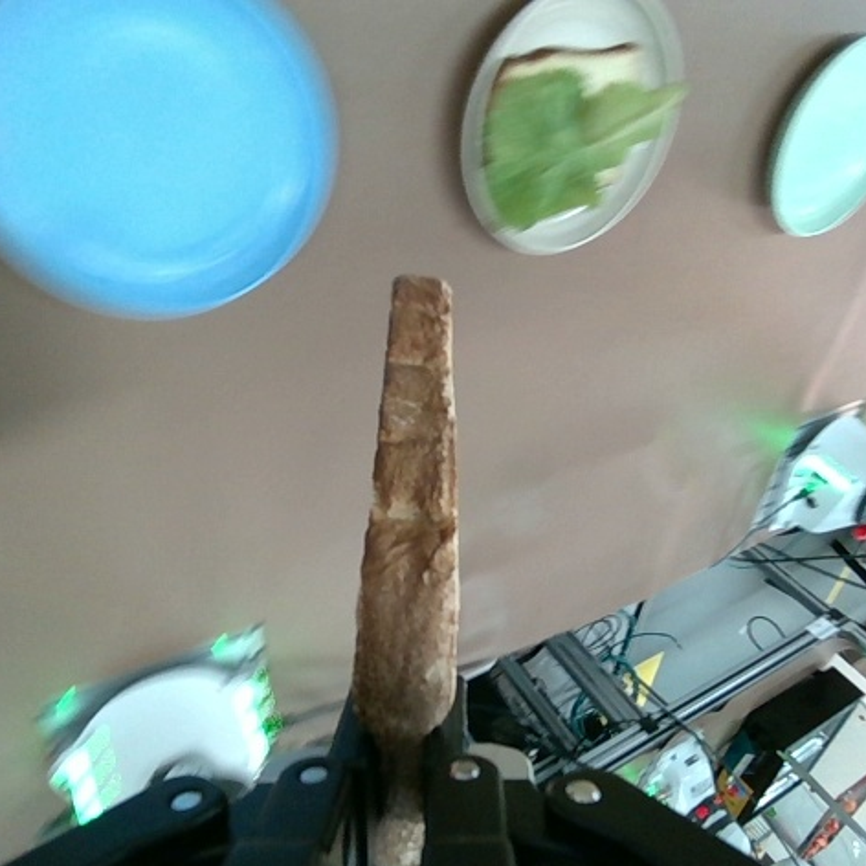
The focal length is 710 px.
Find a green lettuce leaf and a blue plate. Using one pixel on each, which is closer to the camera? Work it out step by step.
Green lettuce leaf: at (551, 136), depth ≈ 53.3 cm
Blue plate: at (140, 147), depth ≈ 41.1 cm
Depths: 41.1 < 53.3
Closer: blue plate
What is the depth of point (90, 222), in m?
0.42
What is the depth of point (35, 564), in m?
0.53
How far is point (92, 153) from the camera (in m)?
0.40
